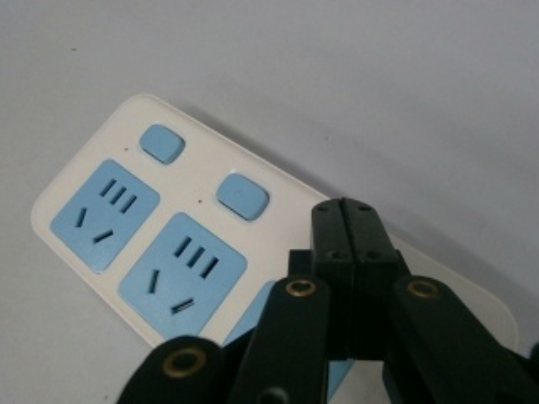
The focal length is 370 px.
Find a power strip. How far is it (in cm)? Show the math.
Position in the image: (170, 214)
Edges: (105, 298), (241, 147)
Size in pixels = √((241 − 105)² + (298 − 147)²) = 203 px
True size ≈ 6.9 cm
Distance = focal length × true size ÷ size in pixels = 370 × 6.9 ÷ 203 = 12.6 cm
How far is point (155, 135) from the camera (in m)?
0.139
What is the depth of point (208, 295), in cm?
11.4
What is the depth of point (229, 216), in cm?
12.2
